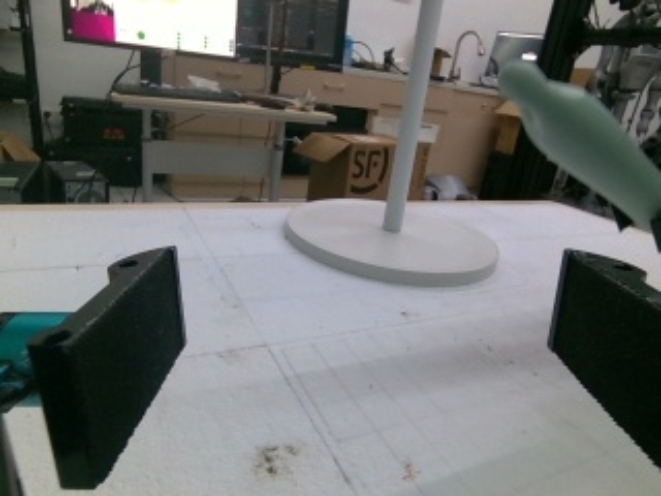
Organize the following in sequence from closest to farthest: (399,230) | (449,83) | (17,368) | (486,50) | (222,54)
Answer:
(17,368) → (399,230) → (222,54) → (449,83) → (486,50)

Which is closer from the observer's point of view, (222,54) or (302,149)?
(222,54)

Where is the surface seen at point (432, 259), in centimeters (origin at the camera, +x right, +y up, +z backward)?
(8.9, -1.0, -39.0)

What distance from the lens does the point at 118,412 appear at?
0.224 ft

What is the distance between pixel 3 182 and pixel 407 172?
1439 mm

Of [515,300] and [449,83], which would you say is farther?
[449,83]

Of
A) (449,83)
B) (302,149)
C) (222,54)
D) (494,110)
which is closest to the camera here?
(222,54)

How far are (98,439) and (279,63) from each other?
2.020 meters

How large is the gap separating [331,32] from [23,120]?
6.252ft

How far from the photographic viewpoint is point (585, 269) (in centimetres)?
8.9

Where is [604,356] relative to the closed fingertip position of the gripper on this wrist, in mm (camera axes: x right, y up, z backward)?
(43, -14, 28)

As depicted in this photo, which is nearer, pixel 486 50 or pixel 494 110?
pixel 494 110

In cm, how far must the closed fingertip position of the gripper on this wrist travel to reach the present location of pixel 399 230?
34.4

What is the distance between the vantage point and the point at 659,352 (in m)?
0.070

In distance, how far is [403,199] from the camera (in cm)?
43.5

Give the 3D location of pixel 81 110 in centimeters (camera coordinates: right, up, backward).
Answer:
(-133.8, 74.0, -235.9)

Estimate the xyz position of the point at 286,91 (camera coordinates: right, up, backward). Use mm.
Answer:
(-238, 837, -2390)

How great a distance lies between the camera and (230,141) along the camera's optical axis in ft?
7.577

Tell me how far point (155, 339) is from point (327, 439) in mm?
131

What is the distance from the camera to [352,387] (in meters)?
0.227

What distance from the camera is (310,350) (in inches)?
9.98

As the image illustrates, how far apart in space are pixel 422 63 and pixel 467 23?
11.433 ft

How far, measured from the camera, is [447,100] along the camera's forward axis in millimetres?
3067

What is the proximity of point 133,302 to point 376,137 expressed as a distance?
2.047 meters

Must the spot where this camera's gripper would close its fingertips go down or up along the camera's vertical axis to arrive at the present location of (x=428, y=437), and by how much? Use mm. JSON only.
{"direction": "down", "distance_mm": 78}

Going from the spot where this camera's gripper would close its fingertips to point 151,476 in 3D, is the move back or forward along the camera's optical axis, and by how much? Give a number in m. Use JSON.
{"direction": "forward", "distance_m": 0.048}

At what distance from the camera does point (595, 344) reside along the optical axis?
0.285ft
